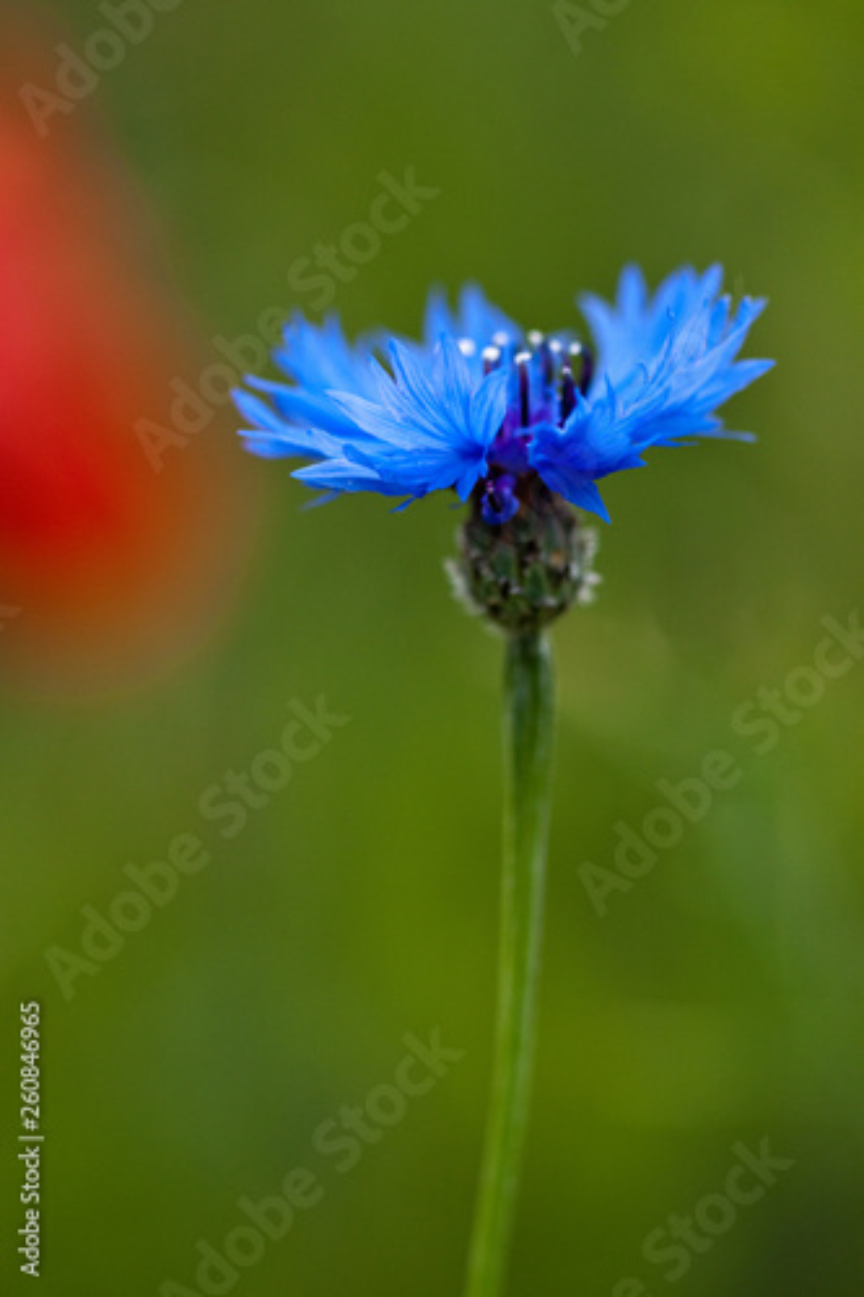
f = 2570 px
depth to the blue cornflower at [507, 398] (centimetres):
19.3
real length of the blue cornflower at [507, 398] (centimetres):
3.9
